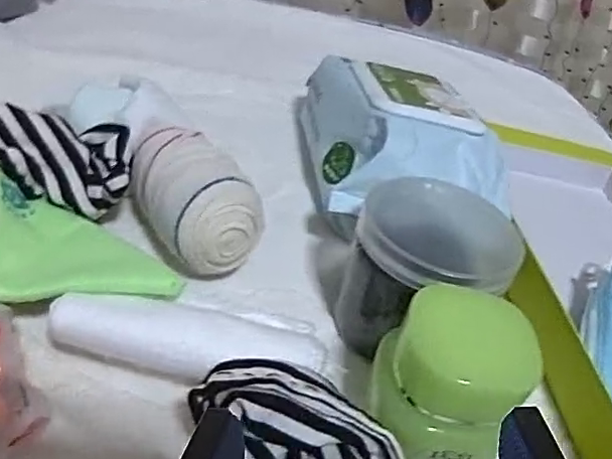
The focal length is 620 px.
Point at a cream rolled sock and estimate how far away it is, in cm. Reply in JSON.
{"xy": [199, 207], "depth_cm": 24.4}
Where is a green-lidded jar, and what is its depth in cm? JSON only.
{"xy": [461, 373], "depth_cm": 18.9}
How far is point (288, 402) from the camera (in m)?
0.193
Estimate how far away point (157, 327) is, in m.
0.211
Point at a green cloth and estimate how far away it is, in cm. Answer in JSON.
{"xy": [58, 253], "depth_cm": 22.1}
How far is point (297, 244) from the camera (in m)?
0.312
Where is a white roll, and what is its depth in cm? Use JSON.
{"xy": [169, 333], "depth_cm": 21.1}
